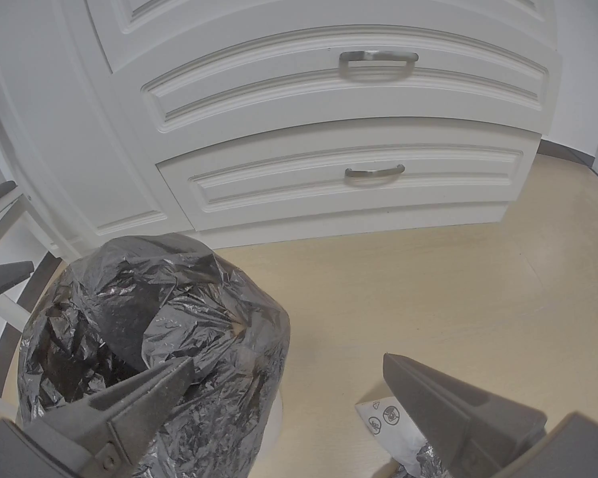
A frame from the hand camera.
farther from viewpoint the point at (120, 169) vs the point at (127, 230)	The point at (127, 230).
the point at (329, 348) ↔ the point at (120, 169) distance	53.5 cm.
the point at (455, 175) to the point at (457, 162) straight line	3.1 cm.
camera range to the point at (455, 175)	35.5 cm.
